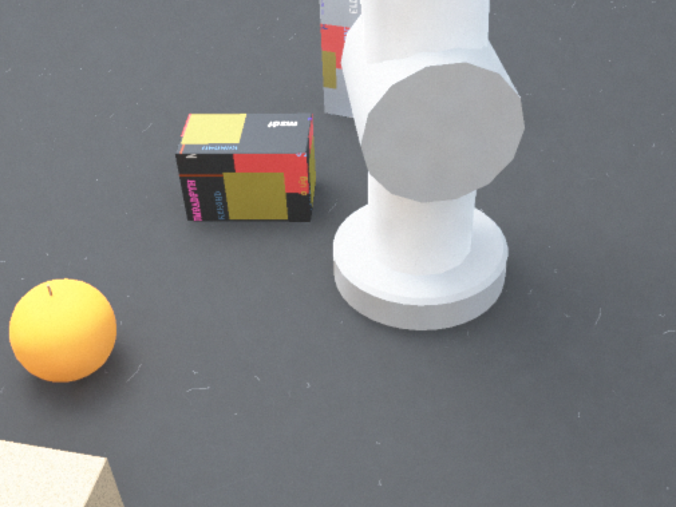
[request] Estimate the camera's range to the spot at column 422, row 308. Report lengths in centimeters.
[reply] 63.9
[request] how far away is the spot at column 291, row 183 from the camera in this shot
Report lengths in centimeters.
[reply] 74.2
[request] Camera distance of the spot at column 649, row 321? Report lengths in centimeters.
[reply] 66.1
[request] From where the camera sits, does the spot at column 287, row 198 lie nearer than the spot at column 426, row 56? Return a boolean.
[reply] false
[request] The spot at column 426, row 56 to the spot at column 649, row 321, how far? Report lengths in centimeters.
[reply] 28.8
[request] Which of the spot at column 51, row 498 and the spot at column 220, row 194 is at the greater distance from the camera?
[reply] spot at column 220, row 194
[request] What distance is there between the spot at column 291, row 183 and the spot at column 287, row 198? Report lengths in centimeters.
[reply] 1.7
